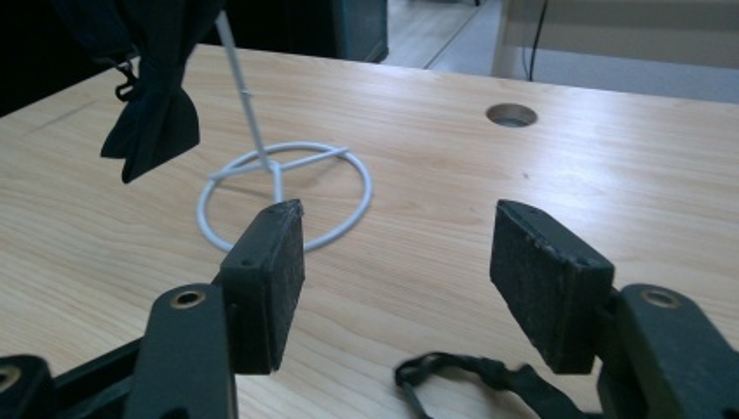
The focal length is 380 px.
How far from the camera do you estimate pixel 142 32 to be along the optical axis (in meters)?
0.171

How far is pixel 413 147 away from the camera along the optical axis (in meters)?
0.344

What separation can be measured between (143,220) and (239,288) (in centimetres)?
26.8

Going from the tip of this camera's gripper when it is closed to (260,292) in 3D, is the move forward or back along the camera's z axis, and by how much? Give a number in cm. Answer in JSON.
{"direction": "back", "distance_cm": 4.3}

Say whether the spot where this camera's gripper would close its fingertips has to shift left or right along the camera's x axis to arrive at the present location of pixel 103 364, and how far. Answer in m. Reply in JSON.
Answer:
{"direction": "left", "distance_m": 0.053}

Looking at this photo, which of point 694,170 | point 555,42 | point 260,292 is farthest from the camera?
point 555,42

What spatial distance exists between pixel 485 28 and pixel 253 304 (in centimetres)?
285.6

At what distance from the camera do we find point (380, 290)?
0.760 ft

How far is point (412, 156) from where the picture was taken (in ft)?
1.093

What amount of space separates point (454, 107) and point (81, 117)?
421 millimetres

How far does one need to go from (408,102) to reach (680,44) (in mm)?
1286

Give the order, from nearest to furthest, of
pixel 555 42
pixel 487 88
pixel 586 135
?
pixel 586 135 < pixel 487 88 < pixel 555 42

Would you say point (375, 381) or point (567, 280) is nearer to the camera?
point (567, 280)

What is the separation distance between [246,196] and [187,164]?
3.27 inches

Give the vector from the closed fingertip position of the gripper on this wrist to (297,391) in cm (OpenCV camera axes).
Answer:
(-4.5, 8.5, 7.8)

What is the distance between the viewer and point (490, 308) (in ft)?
0.716

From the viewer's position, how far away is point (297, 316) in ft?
0.727

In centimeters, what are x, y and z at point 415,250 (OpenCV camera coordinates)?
(3.1, 2.8, 25.3)

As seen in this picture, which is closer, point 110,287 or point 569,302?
point 569,302

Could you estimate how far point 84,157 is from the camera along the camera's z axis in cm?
36.5

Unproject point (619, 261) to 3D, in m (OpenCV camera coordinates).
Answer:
(0.158, 0.033, 0.237)

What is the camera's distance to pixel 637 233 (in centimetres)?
25.3

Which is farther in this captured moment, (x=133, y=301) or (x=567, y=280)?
(x=133, y=301)

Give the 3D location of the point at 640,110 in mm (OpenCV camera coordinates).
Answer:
(265, -96, 367)

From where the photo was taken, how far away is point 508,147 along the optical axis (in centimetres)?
33.5

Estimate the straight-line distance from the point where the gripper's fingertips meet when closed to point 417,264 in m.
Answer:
0.138

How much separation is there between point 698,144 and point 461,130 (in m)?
0.199
